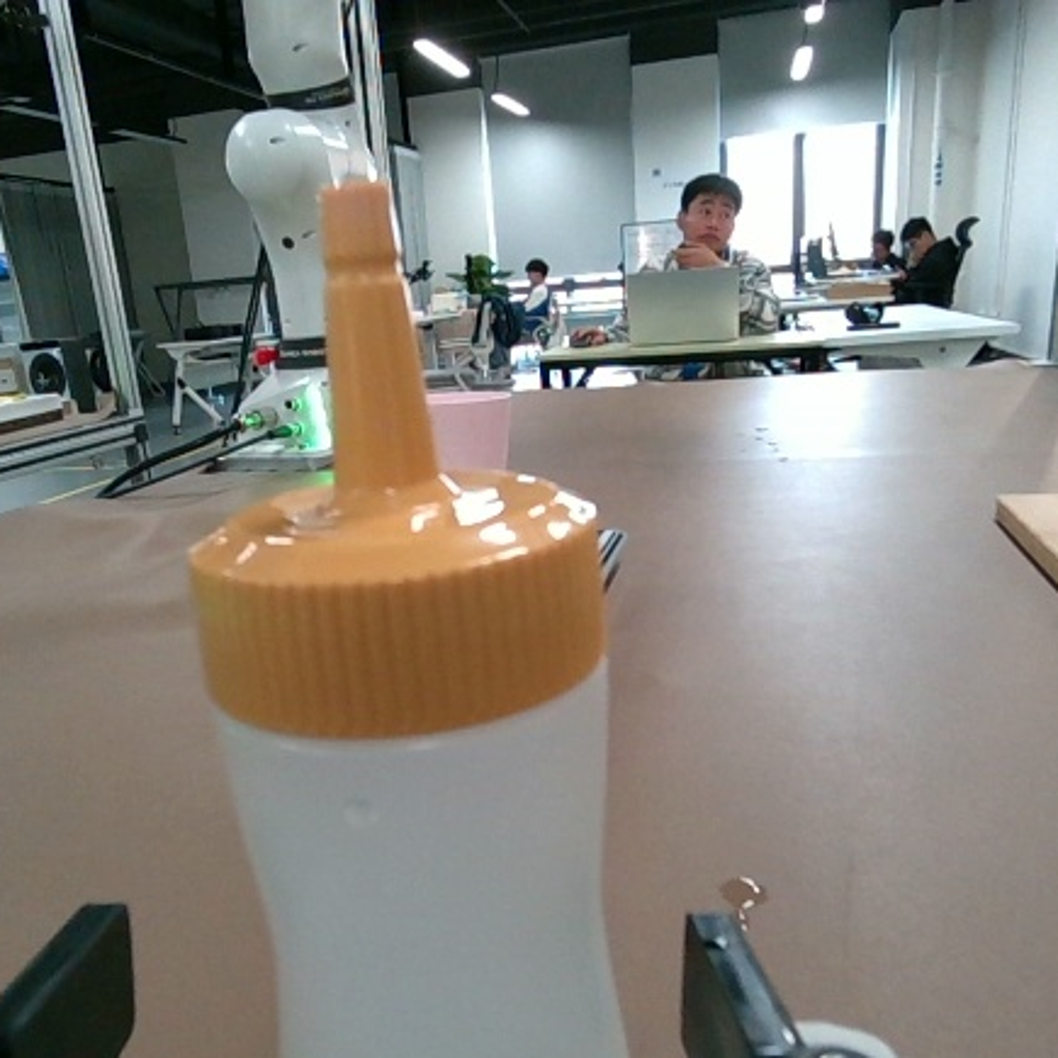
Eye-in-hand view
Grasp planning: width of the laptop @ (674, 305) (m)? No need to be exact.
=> 0.20 metres
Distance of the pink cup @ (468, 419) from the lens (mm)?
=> 579 millimetres
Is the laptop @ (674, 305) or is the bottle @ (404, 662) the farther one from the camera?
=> the laptop
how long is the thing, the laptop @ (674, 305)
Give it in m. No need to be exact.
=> 0.31 metres
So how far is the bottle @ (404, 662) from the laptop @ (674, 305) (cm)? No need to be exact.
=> 281 centimetres
